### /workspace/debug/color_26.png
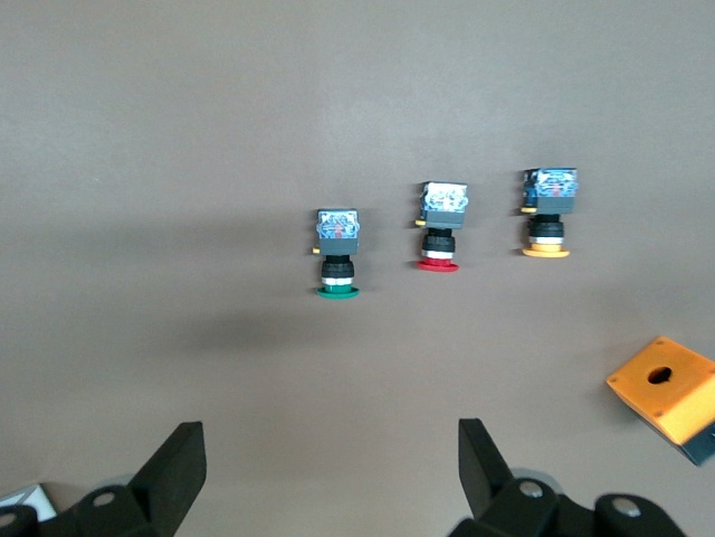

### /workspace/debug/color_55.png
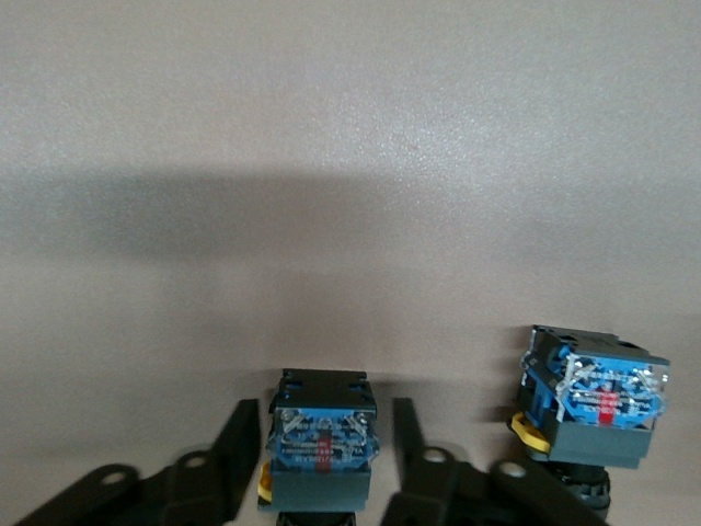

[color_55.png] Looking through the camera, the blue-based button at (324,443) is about 13.6 centimeters away.
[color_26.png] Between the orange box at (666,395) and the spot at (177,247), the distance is 45.3 centimeters.
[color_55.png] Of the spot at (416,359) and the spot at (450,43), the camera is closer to the spot at (450,43).
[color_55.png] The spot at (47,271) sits 14.9 centimeters from the camera.
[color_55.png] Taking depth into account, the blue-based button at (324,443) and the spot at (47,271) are 11.4 centimeters apart.
